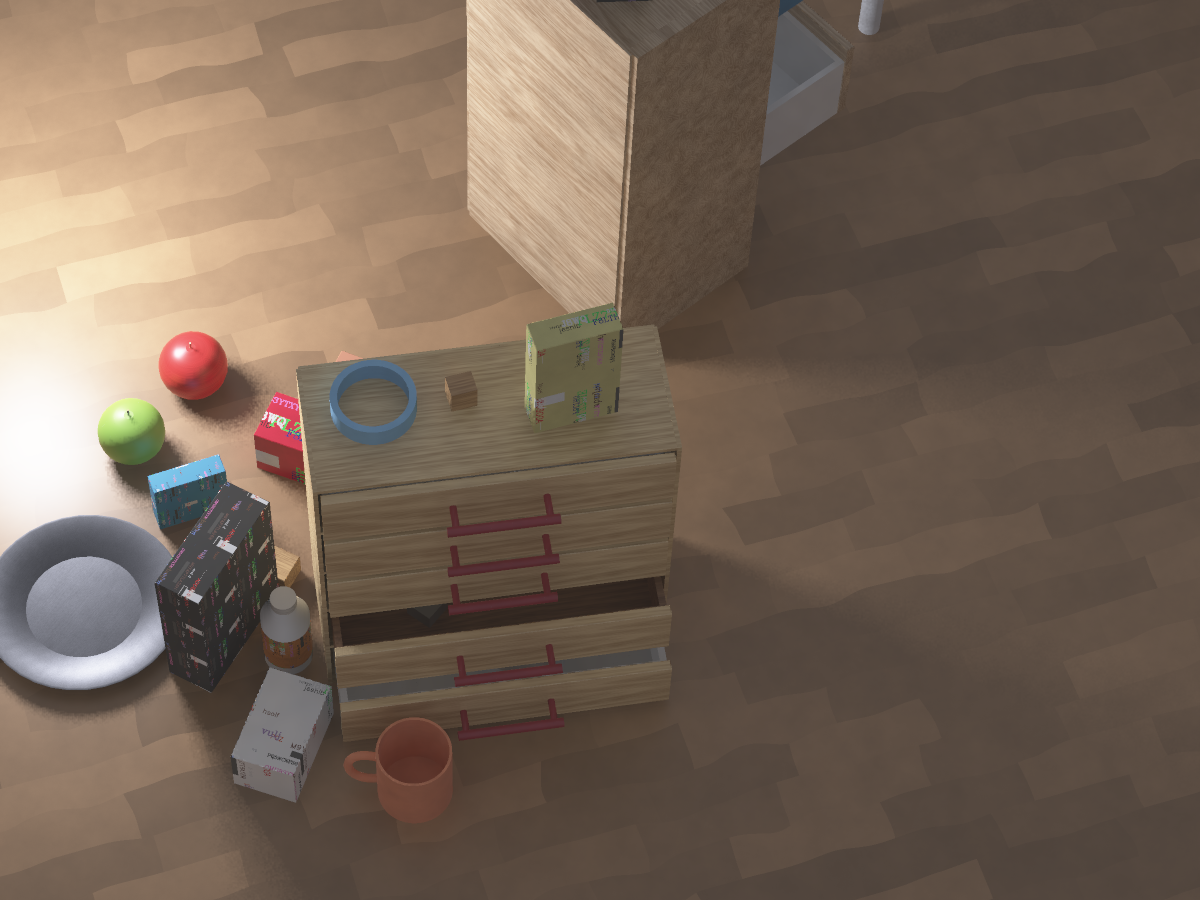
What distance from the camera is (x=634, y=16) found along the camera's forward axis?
3.535 meters

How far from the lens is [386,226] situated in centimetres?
408.8

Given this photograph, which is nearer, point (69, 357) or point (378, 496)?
point (378, 496)

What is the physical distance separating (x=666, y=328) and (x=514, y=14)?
51.8 centimetres

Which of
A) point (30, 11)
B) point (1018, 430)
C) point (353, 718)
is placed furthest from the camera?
point (30, 11)

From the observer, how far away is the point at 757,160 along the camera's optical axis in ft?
12.736

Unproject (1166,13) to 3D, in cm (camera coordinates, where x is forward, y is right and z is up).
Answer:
(431.2, 75.0, 57.8)

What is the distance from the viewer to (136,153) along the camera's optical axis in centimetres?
413.6

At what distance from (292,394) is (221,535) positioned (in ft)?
1.269

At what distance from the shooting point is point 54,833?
11.917 feet

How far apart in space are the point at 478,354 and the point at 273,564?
16.64 inches

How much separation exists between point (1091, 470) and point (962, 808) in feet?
1.603

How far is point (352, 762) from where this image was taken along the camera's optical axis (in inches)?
142.30

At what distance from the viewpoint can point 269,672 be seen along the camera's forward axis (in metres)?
3.672

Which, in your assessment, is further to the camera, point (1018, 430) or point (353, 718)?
point (1018, 430)

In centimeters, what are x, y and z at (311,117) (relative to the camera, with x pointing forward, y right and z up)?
(417.5, -37.0, 42.6)

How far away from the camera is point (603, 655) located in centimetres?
376.5

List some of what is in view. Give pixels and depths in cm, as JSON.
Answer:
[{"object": "bottle", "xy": [286, 631], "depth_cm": 366.8}, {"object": "plate", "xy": [81, 602], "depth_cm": 378.4}]
